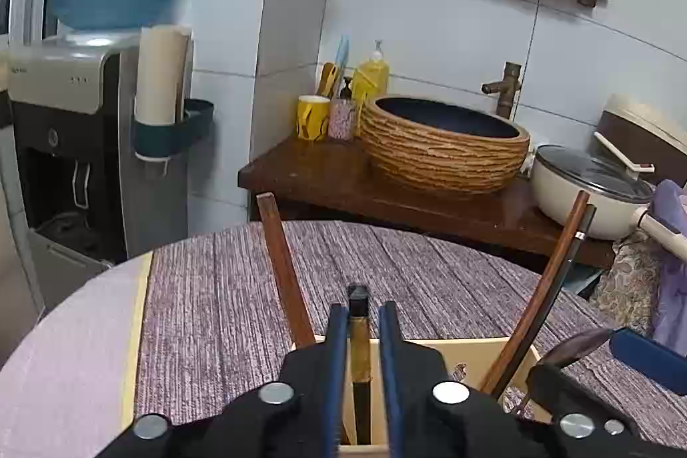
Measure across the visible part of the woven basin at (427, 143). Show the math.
Physical span ~ 34.5 cm
Opposite edges: (360, 129), (520, 165)
Span in pixels = sqrt((520 - 360)**2 + (165 - 129)**2) = 164 px
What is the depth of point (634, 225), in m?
0.683
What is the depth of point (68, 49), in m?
0.545
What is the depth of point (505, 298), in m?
0.536
